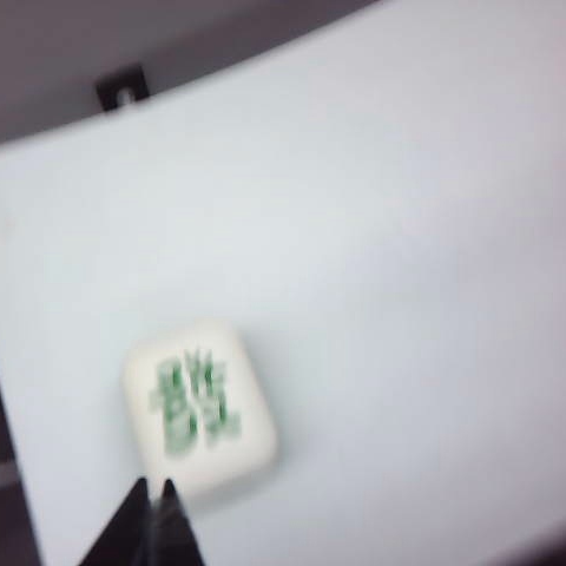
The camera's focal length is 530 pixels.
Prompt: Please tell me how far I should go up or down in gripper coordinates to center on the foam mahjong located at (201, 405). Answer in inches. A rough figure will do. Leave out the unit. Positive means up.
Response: -6

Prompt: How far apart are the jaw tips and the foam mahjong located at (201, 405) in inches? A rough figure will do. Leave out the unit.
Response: 9

